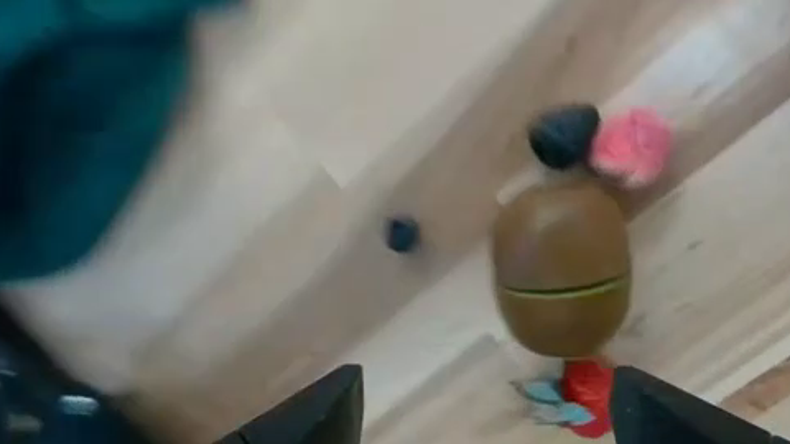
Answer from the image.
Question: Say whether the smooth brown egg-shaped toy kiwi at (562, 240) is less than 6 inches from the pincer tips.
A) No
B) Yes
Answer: B) Yes

